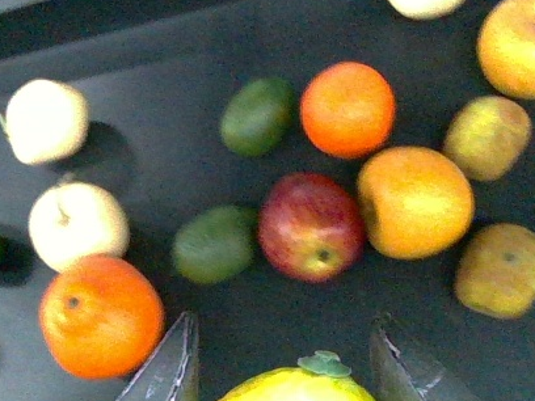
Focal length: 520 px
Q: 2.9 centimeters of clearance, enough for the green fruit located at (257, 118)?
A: no
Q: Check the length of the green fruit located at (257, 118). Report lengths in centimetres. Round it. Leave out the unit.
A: 8
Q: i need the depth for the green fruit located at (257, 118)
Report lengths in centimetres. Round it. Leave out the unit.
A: 45
